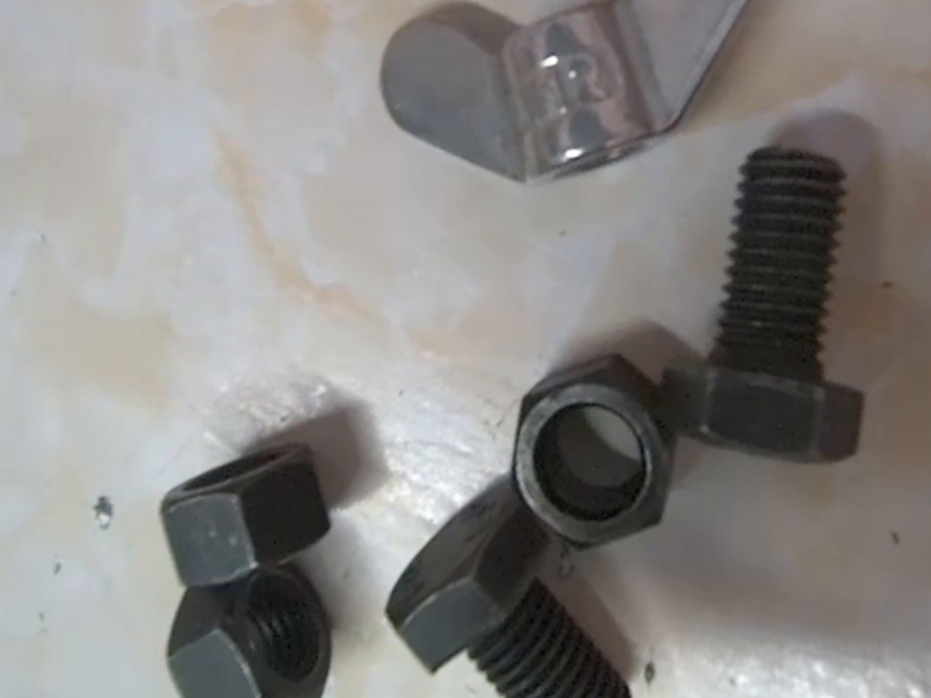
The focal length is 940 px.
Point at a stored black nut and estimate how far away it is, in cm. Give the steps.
Position in the image: (247, 514)
Opposite edges: (226, 465), (264, 566)
Span in pixels = √((264 - 226)² + (566 - 465)²) = 108 px
True span ≈ 1.4 cm
Depth = focal length · true span / span in pixels = 940 · 1.4 / 108 = 12.2 cm
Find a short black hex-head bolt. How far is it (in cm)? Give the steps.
Position in the image: (760, 404)
Opposite edges: (755, 454), (796, 149)
Span in pixels = √((796 - 755)² + (454 - 149)²) = 308 px
True span ≈ 3.4 cm
Depth = focal length · true span / span in pixels = 940 · 3.4 / 308 = 10.4 cm
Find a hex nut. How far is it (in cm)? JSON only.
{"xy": [247, 637], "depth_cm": 12.7}
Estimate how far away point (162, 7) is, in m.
0.139
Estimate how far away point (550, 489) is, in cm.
12.4
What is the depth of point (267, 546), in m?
0.124
